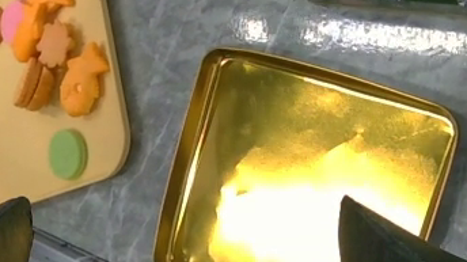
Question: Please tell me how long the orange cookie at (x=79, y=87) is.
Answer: around 2.4 inches

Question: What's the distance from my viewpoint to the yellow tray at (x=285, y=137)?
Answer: It's 13.5 inches away.

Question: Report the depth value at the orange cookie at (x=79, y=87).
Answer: It's 17.7 inches away.

